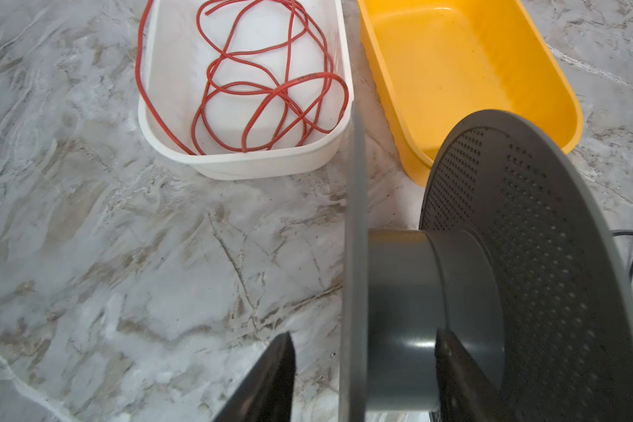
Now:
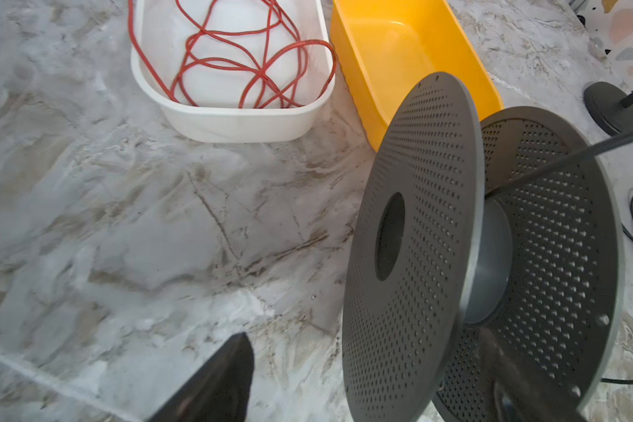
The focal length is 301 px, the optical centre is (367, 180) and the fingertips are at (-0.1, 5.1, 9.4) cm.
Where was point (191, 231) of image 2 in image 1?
[209, 277]
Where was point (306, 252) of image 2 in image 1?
[327, 301]
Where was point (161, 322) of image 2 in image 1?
[179, 376]
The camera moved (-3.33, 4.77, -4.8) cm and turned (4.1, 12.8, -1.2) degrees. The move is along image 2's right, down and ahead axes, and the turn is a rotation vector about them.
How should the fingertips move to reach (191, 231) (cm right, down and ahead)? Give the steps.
In image 1: (209, 277)
Lens distortion: small
Without the rotation = (209, 277) rotated by (-4.1, -12.8, 1.2) degrees = (100, 315)
Parallax in x = 100 − 191 = -91 px
Pixels from centre = 100 − 367 = -267 px
Depth = (focal length × move right − pixels from centre × move ahead) ÷ parallax = (301 × (-3.33) − (-267) × (-4.8)) ÷ (-91) = (-1002.33 − 1281.6) ÷ (-91) = -2283.93 ÷ (-91) = 25.1 cm
Right of the camera ≈ -14.7 cm
Down from the camera ≈ 3.9 cm
From the fingertips = (right, down, depth) − fingertips = (-14.7, 3.9, 25.1) − (-0.1, 5.1, 9.4) = (-14.6, -1.2, 15.7) cm
Between the fingers? no
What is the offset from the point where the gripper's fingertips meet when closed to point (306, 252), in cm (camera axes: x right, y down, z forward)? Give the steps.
In image 1: (327, 301)
Lens distortion: small
Without the rotation = (327, 301) rotated by (-4.1, -12.8, 1.2) degrees = (249, 333)
Parallax in y = 333 − 252 = 81 px
Pixels from centre = 333 − 180 = 153 px
Depth = (focal length × move down − pixels from centre × move ahead) ÷ parallax = (301 × 4.77 − 153 × (-4.8)) ÷ 81 = (1435.77 − (-734.4)) ÷ 81 = 2170.17 ÷ 81 = 26.8 cm
Right of the camera ≈ -5.4 cm
Down from the camera ≈ 5.9 cm
From the fingertips = (right, down, depth) − fingertips = (-5.4, 5.9, 26.8) − (-0.1, 5.1, 9.4) = (-5.3, 0.8, 17.4) cm
Between the fingers? no
